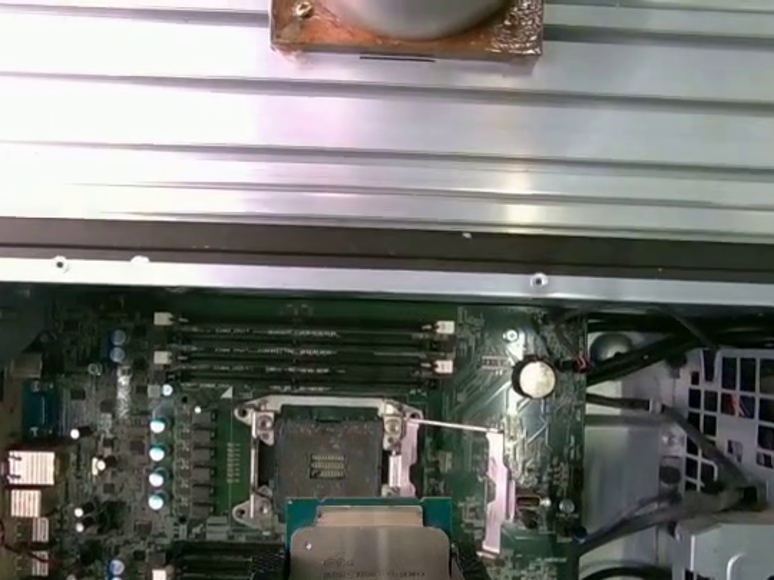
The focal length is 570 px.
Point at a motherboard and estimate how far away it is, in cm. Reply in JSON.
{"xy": [188, 411], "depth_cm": 31.0}
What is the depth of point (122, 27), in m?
0.327
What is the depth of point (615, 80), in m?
0.335
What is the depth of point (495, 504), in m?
0.266
